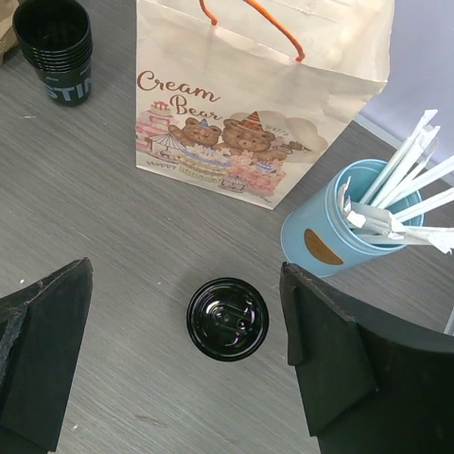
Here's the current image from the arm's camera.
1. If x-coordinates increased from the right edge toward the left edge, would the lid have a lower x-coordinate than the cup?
no
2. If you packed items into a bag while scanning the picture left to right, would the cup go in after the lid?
yes
